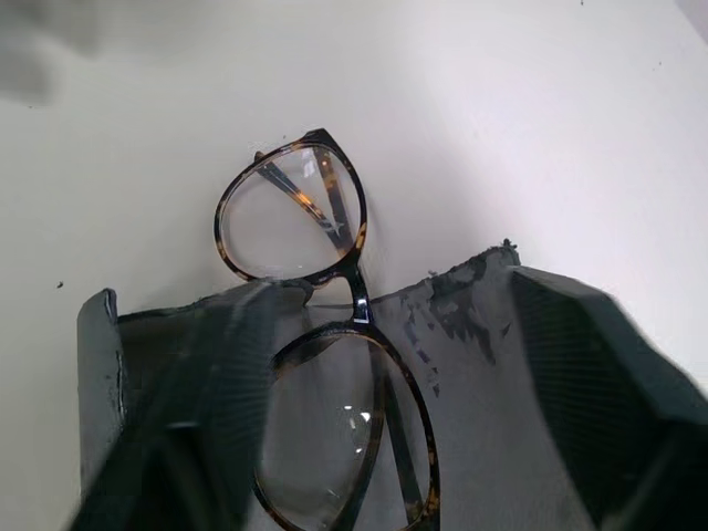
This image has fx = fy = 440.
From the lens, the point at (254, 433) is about 0.075 metres away.
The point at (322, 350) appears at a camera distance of 0.123 metres.
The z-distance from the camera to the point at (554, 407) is 0.076 metres.
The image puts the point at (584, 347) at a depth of 0.069 metres.
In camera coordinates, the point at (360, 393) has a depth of 0.120 metres.
